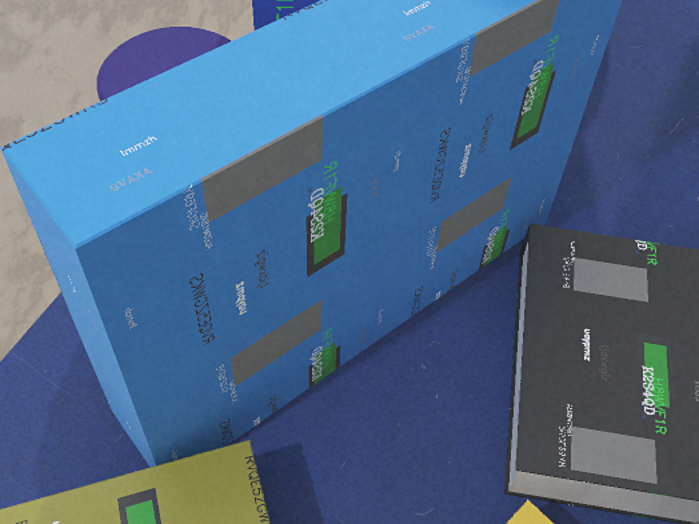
Camera distance of the box at (320,174)?
13.1 inches
Please report the distance between the lens and the spot at (156,383).
14.2 inches
What is the direct line distance between the spot at (146,454) and the box at (320,174)?
7.0 inches
the camera and the spot at (646,387) more than 10 inches apart? (Y/N)
Y
please estimate depth for the spot at (40,279)
36.8 inches
